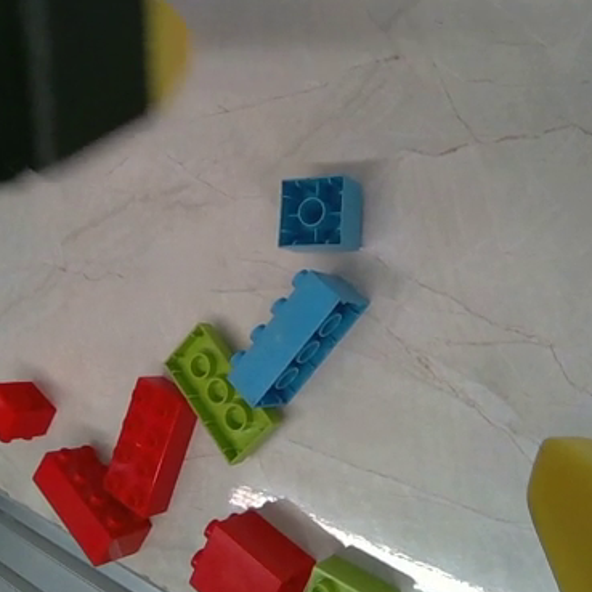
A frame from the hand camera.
Question: How deep is the small lime green brick at pixel (342, 591) relative to the fingertips, in the gripper's pointing direction? Give it in mm. Roughly is fine.
Answer: 95 mm

Question: Tell me whether the small lime green brick at pixel (342, 591) is left or right of the end effector.
Answer: right

Question: From the end effector's own viewpoint, up or down to point at the small lime green brick at pixel (342, 591)?
Answer: down

